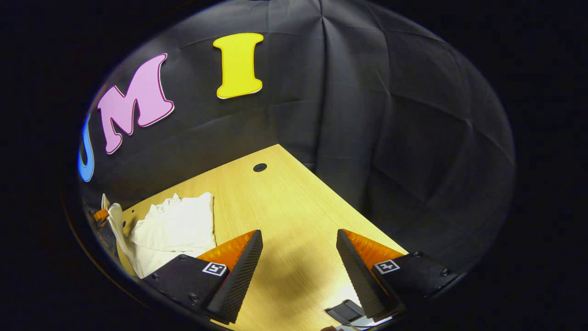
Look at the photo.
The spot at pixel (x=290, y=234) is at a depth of 31 cm.
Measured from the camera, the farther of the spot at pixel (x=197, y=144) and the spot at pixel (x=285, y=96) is the spot at pixel (x=285, y=96).
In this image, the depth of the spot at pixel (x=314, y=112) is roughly 64 cm.
